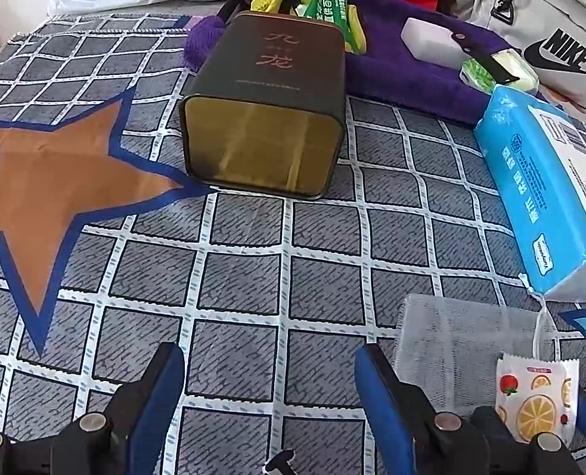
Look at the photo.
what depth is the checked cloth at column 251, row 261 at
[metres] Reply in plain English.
It's roughly 0.181 metres from the lens.
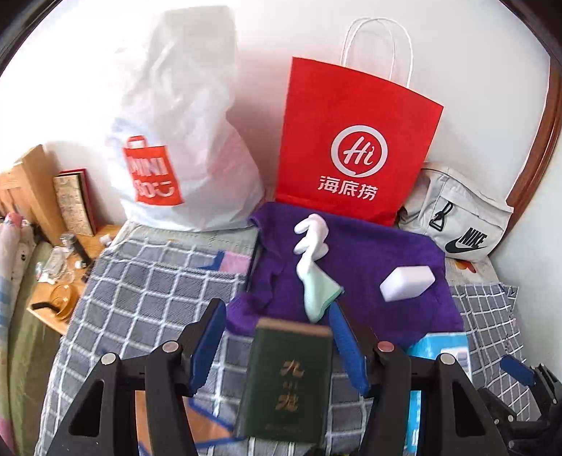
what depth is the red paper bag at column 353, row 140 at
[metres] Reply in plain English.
It's roughly 0.286 metres from the lens.
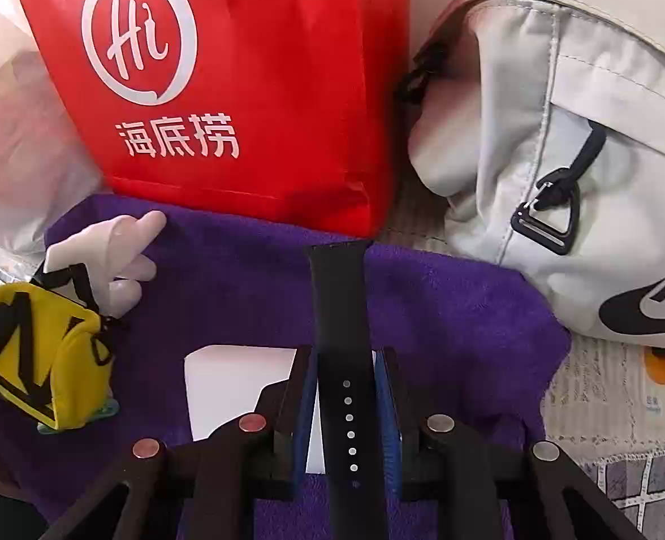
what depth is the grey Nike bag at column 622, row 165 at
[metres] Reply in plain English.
It's roughly 0.104 metres from the lens.
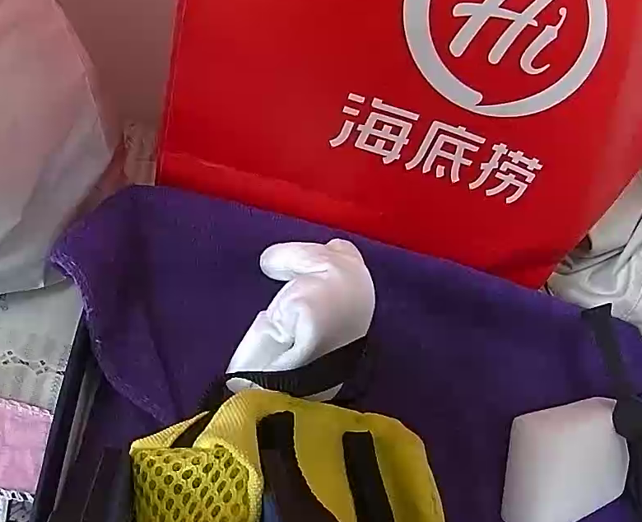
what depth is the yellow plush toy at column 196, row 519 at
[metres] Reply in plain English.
It's roughly 0.097 metres from the lens.
